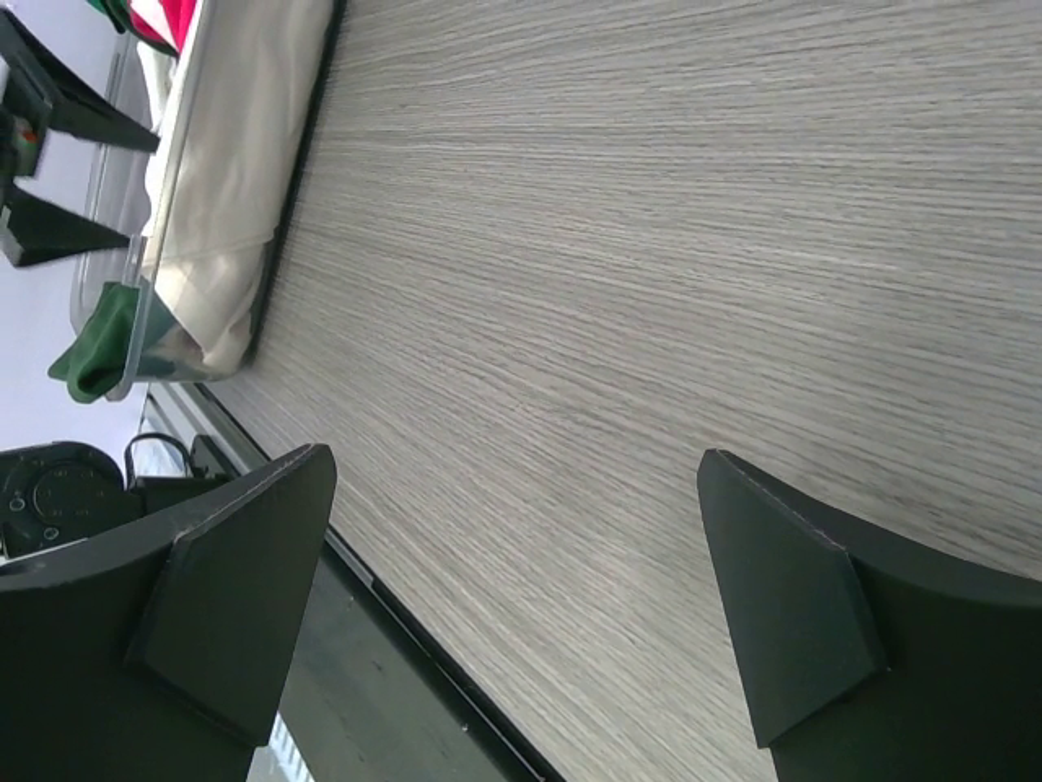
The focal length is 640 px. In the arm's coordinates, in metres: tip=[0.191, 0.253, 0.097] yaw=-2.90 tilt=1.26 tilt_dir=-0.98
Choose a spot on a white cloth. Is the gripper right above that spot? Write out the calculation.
White cloth: pixel (258, 52)
Spot straight below the gripper: (701, 487)
Error right in the picture ≈ -0.259 m
Error up in the picture ≈ 0.286 m
Picture right, in the arm's axes = (cos(yaw), sin(yaw)) = (cos(-2.90), sin(-2.90)) = (-0.971, -0.239)
Picture up, in the arm's axes = (-sin(yaw), cos(yaw)) = (0.239, -0.971)
Move = error right × picture right + error up × picture up = -0.259 × (-0.971, -0.239) + 0.286 × (0.239, -0.971) = (0.320, -0.216) m
New position = tip + move = (0.191, 0.253) + (0.320, -0.216) = (0.511, 0.037) m
Length of the move = √(0.320² + (-0.216)²) = 0.386 m
Lined up (within 0.02 m)? 0.386 ≥ 0.02, so no
